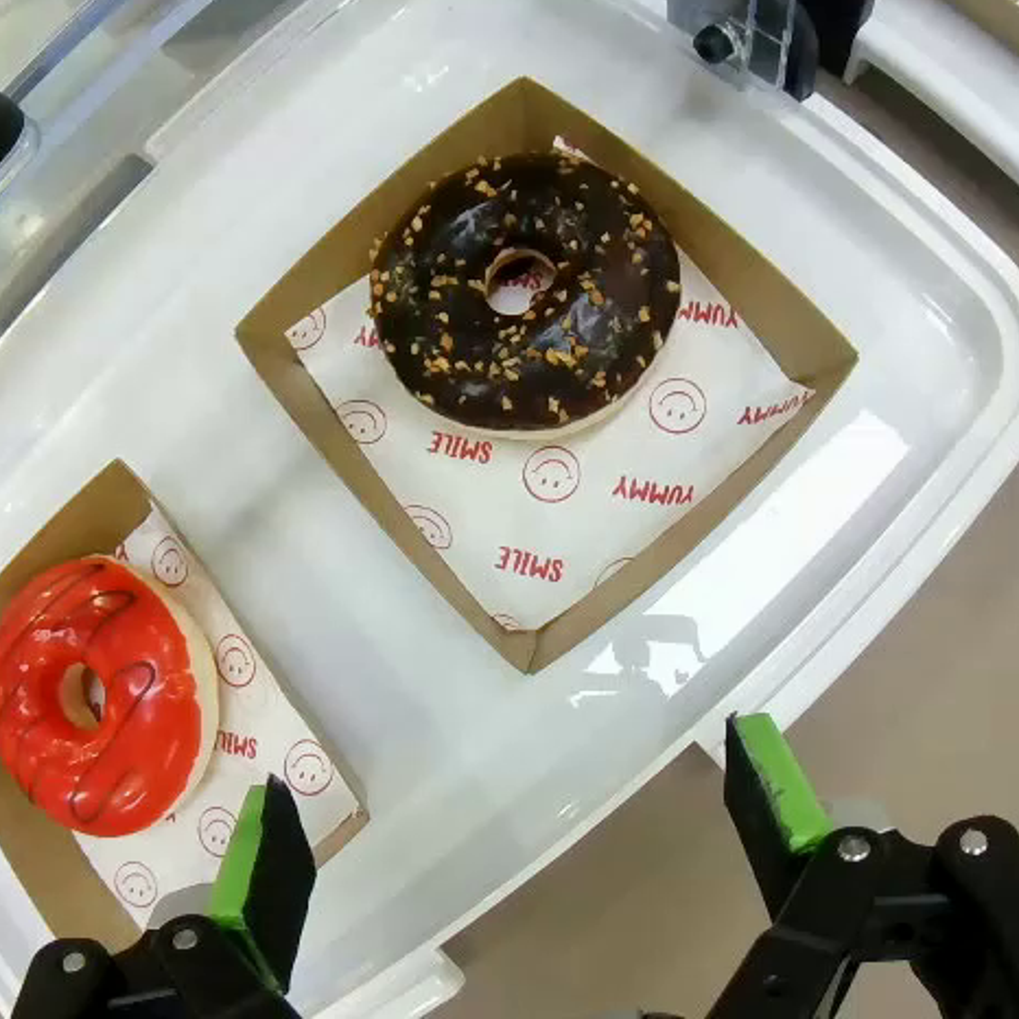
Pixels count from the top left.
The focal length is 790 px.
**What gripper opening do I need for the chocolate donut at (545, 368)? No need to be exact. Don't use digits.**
Nine centimetres

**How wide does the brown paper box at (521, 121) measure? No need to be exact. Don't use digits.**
Fourteen centimetres

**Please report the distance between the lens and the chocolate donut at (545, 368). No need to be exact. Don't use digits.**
Twenty-one centimetres

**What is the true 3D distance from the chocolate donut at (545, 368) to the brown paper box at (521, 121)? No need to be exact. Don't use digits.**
Nine centimetres

